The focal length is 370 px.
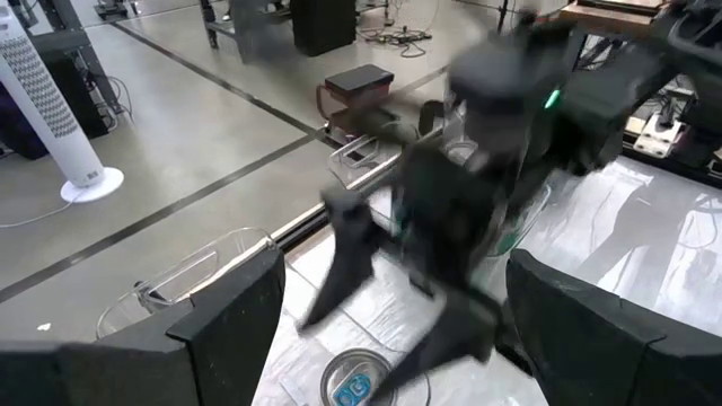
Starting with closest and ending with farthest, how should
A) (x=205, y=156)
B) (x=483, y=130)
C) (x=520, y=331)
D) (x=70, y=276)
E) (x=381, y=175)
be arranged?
(x=520, y=331)
(x=483, y=130)
(x=381, y=175)
(x=70, y=276)
(x=205, y=156)

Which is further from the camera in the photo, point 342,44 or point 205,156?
point 342,44

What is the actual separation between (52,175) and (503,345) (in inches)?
105.49

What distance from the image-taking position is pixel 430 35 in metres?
3.89

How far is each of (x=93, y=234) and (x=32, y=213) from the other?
16.75 inches

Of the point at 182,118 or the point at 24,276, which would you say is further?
the point at 182,118

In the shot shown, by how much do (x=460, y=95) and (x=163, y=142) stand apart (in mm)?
2567

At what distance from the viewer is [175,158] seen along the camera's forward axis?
2236 mm

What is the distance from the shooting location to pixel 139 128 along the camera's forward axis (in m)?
2.52

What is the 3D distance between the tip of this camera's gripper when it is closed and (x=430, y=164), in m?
0.11

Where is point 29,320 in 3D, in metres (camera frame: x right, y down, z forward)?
(-1.288, 0.443, 1.398)

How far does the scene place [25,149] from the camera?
219.2 cm

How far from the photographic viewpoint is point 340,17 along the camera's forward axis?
3.49 metres

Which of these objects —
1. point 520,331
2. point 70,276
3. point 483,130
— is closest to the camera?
point 520,331

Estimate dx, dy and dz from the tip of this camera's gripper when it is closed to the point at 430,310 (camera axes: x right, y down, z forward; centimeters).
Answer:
(7.0, 10.7, 33.0)

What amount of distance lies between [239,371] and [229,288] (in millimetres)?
18

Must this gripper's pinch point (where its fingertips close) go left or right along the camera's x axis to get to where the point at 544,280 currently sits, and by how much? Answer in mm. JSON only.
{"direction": "right", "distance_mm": 32}

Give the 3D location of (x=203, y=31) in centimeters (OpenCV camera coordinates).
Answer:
(-179.3, -196.7, 406.8)

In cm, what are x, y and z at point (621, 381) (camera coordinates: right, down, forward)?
(4.5, 3.1, 6.3)

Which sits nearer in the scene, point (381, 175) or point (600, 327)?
point (600, 327)

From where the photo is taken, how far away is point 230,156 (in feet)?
7.41

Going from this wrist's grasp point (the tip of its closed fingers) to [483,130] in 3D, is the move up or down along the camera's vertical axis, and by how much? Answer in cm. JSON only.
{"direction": "up", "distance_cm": 6.6}

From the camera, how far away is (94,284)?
1.53 metres

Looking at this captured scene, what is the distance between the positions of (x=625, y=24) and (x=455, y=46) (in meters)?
2.38

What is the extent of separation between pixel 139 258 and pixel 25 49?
97.9cm

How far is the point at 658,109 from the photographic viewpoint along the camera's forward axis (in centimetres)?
80.2

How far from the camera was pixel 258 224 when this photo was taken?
5.880 ft
